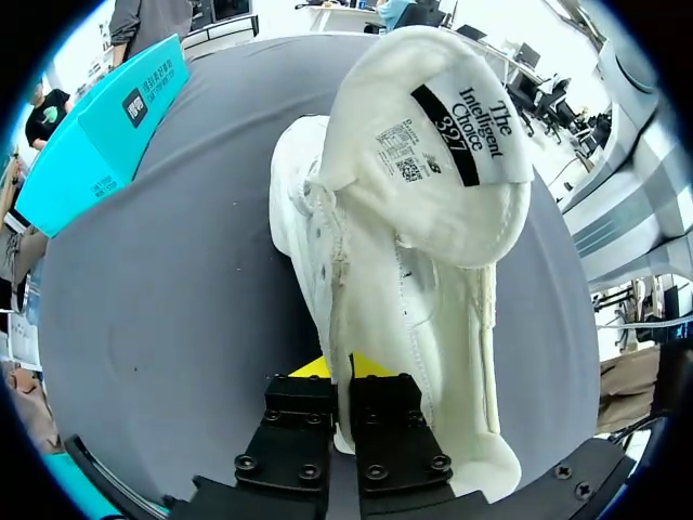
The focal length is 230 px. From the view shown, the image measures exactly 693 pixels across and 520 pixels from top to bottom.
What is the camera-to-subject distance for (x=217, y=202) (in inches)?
7.57

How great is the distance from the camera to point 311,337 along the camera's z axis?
0.534 ft

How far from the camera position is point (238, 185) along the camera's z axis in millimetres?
201

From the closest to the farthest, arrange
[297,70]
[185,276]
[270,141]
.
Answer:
[185,276] < [270,141] < [297,70]

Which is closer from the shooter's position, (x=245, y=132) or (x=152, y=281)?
(x=152, y=281)

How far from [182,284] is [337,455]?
190 mm

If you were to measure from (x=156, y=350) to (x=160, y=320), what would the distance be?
0.028 m

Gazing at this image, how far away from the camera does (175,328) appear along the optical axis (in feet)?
0.488

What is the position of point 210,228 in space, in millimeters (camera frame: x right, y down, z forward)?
(-123, -34, 183)

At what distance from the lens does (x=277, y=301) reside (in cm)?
16.9

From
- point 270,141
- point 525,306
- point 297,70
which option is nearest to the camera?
point 525,306

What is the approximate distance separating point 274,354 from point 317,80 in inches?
15.83

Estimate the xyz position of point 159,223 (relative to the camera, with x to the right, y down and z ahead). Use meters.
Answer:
(-0.193, -0.043, 0.178)

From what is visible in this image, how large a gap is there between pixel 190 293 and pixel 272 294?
0.248ft

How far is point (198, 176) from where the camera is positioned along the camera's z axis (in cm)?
20.1

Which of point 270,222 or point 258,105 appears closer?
point 270,222

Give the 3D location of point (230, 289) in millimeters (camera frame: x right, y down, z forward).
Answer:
(-92, 20, 167)

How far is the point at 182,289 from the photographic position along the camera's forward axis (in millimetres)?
161

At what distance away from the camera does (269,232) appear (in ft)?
0.614

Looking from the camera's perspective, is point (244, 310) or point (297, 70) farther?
point (297, 70)

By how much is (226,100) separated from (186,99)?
116 millimetres

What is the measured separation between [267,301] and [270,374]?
5.6cm

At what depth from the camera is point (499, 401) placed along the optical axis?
0.506ft
